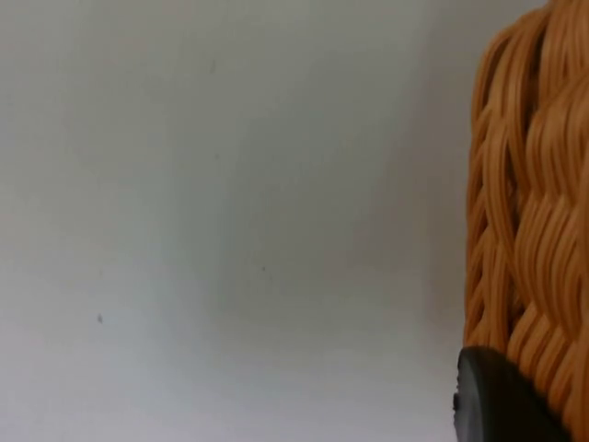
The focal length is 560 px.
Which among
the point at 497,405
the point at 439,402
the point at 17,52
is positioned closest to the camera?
the point at 497,405

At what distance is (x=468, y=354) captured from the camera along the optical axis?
136 mm

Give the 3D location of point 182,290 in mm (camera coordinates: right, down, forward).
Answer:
(-41, 21, 199)

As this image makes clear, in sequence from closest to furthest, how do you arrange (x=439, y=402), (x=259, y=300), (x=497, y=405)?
(x=497, y=405) < (x=259, y=300) < (x=439, y=402)

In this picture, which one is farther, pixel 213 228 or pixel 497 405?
pixel 213 228

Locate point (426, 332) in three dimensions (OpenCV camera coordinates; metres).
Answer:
(0.054, 0.043, 0.239)

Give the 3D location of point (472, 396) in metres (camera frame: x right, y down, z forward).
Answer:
(0.037, 0.035, 0.120)

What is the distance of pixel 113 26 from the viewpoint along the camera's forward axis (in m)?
0.187

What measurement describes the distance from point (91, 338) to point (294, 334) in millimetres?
73

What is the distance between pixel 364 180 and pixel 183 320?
0.288 feet

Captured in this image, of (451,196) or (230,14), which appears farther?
(451,196)

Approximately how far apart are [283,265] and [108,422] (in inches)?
3.17

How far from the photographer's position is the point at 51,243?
0.183 m

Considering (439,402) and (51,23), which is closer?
(51,23)

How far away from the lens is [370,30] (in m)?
0.221

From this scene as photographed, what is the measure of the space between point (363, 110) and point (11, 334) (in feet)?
0.484

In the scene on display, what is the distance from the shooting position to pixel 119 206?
190 millimetres

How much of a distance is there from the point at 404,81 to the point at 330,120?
0.037 meters

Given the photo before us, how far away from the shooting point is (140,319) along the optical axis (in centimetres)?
19.4

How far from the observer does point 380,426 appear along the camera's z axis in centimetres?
23.3

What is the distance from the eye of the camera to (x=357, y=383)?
0.228 meters

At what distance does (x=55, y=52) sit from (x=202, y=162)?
0.057 meters

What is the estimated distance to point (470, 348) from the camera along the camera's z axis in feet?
0.460
